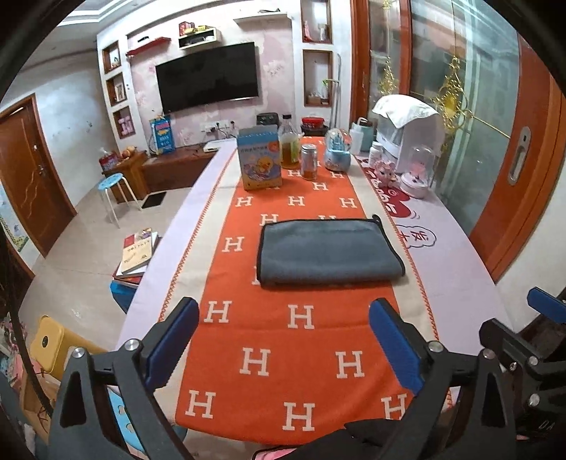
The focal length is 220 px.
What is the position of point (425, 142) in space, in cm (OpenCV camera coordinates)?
(52.3, -35.2, 60.4)

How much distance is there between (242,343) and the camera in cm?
32.8

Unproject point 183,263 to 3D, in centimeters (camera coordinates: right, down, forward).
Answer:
(-22.3, 5.5, 46.0)

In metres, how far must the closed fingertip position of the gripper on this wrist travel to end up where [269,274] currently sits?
0.270

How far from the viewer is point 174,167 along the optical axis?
2.039m

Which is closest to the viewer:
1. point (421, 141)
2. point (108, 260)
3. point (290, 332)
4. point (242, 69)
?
point (290, 332)

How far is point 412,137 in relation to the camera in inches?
23.69

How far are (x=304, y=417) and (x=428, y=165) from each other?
2.445ft

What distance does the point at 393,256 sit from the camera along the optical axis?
41.7 cm

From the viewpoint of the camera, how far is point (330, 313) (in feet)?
1.187

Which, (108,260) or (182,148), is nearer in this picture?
(108,260)

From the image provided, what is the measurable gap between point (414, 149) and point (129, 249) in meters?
1.128

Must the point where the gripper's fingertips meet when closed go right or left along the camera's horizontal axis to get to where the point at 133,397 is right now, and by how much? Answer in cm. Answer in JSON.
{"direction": "left", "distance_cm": 4.3}

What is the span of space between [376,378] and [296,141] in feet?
2.352

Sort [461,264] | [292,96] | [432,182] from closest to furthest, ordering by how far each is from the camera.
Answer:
[461,264] < [432,182] < [292,96]

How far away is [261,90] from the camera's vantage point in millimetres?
1860

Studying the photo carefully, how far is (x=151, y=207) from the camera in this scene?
2010 millimetres

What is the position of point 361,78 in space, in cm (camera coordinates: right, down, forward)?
(61.3, -124.8, 125.3)

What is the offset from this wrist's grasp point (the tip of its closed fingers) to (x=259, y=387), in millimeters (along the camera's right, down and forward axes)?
(-33, 188, 143)

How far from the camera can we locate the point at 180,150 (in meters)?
2.167

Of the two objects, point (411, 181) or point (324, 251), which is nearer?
point (324, 251)

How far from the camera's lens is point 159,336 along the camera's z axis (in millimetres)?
72

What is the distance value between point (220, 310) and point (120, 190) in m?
2.461

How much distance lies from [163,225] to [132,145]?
1.352m

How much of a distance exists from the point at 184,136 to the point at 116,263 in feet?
5.266

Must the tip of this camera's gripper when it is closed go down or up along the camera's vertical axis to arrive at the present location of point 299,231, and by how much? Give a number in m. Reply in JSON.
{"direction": "up", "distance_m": 0.053}

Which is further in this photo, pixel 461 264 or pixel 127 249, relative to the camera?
pixel 127 249
